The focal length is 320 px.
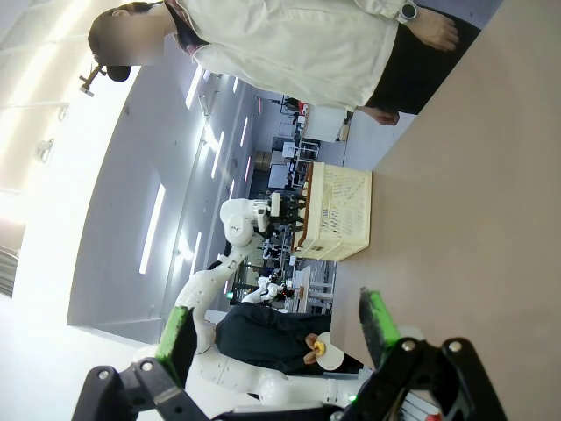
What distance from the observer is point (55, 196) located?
211.5cm

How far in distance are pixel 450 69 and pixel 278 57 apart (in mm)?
473

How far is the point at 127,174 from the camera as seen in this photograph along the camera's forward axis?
2836 mm

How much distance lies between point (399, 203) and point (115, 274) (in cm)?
284.5

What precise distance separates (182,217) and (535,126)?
4.488 m

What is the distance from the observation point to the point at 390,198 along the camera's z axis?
80.7cm

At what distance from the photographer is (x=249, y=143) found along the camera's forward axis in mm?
5092

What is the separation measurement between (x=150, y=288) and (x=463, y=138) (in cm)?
380.2

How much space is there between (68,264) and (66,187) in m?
0.625

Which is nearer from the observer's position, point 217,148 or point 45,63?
point 45,63

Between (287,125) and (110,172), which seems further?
(287,125)

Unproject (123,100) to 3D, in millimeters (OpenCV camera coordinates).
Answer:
(-1386, -1027, 2436)

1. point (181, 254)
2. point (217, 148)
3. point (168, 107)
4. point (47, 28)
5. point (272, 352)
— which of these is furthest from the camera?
point (217, 148)

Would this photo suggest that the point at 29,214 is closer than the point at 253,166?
Yes

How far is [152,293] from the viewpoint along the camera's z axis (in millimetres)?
3655

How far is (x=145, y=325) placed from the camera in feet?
11.497

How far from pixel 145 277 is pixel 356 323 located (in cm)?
313.1

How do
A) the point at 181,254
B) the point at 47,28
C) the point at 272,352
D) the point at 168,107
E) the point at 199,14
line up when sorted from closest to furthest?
the point at 199,14
the point at 272,352
the point at 47,28
the point at 168,107
the point at 181,254

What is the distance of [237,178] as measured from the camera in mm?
5014

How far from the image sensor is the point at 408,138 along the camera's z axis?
0.726 m

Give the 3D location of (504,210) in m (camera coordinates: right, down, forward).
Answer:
(0.301, -0.008, 0.352)

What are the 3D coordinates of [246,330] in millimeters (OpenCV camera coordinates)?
(-218, 734, 1965)

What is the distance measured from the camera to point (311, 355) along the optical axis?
1.868 m
